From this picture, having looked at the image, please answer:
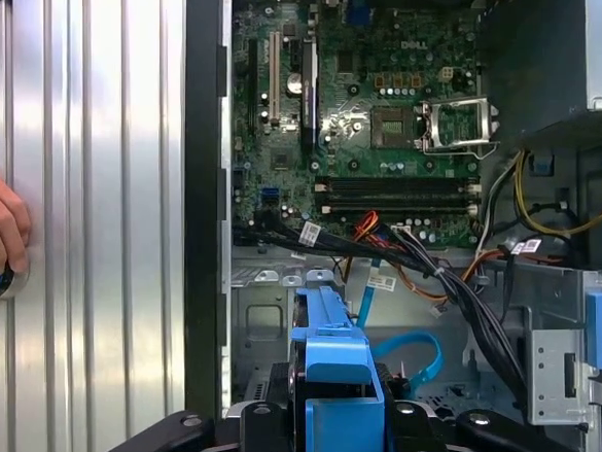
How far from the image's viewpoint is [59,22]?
416 millimetres

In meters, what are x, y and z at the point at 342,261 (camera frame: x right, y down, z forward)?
(0.036, 0.030, 0.355)

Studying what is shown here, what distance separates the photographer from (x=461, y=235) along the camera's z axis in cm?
40.5

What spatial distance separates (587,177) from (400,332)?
24.4 centimetres

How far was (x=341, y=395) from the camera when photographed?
0.116 m

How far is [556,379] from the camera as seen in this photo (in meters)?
0.259

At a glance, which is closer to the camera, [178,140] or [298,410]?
[298,410]

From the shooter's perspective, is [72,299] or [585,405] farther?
[72,299]

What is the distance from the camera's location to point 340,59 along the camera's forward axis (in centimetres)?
40.5

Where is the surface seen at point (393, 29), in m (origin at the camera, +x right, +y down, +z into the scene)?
(0.093, -0.197, 0.406)

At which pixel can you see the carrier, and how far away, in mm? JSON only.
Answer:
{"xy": [333, 359], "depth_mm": 114}

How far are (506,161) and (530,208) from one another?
0.178ft

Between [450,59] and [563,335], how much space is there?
0.280m

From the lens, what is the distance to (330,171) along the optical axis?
1.318 feet

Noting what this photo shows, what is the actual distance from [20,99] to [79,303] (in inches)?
8.57

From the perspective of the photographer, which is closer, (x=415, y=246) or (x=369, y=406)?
(x=369, y=406)

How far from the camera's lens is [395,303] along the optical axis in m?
0.417

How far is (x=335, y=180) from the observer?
1.298 feet
